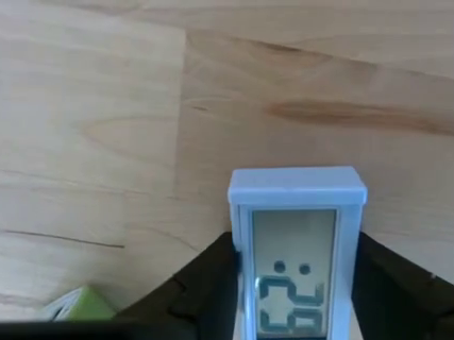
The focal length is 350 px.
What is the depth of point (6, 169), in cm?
8.9
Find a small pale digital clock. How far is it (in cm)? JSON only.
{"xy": [297, 265], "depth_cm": 9.7}
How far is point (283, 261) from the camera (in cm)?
9.7
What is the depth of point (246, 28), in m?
0.08
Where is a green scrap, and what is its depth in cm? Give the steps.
Pixel: (82, 304)
Opposite edges: (48, 304), (109, 303)
Span in pixels = √((109 − 48)² + (304 − 303)²) = 61 px
True span ≈ 1.9 cm
Distance from the camera = focal length × true span ÷ span in pixels = 350 × 1.9 ÷ 61 = 10.9 cm
